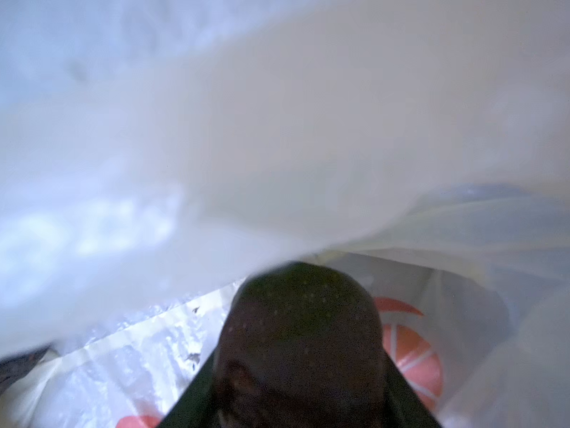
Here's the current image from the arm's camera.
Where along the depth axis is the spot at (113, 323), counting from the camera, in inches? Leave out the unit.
5.7
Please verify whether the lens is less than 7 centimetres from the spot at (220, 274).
No
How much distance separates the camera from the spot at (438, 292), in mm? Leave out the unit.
122
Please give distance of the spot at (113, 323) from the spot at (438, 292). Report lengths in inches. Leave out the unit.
7.1
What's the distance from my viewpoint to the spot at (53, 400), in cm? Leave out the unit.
14.6
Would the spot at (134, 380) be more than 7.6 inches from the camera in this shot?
No
